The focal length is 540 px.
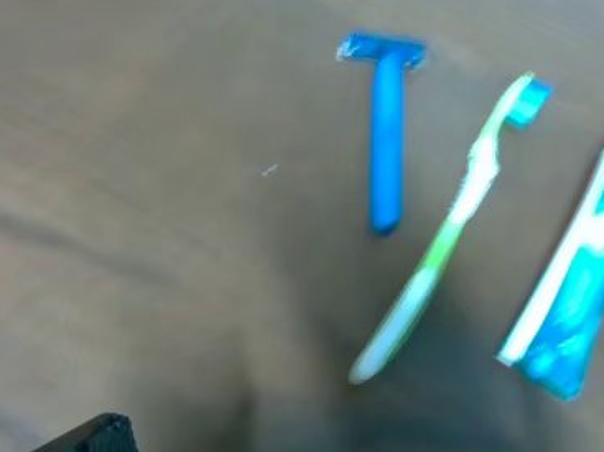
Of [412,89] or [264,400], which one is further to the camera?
[412,89]

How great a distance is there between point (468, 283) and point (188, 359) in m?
0.112

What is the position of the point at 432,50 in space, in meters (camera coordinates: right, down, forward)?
(0.071, -0.096, 0.287)

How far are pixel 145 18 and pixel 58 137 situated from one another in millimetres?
81

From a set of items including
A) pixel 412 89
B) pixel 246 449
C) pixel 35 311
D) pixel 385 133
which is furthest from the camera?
pixel 412 89

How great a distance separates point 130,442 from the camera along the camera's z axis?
3.92 inches

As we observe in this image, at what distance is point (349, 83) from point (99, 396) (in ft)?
0.584

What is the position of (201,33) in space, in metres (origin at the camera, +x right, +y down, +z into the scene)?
(-0.048, -0.095, 0.277)

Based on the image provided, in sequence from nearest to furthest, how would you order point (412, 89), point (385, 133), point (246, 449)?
point (246, 449) < point (385, 133) < point (412, 89)

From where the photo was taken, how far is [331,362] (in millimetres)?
192

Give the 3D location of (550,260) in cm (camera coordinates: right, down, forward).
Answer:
(10.9, 1.5, 22.2)

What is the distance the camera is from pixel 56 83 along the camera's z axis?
0.828 feet

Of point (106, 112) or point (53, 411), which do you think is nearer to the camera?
point (53, 411)

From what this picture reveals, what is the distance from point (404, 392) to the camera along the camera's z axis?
0.617 feet

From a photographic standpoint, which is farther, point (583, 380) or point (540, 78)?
point (540, 78)

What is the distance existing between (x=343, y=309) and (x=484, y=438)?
0.070 meters

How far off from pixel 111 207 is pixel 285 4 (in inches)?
5.91

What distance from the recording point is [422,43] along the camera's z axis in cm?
29.0

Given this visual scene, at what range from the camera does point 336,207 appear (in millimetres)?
228

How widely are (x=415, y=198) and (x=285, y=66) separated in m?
0.095

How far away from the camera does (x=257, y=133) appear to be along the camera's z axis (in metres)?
0.246

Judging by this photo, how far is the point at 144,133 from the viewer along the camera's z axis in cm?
24.1

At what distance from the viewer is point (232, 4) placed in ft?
0.955
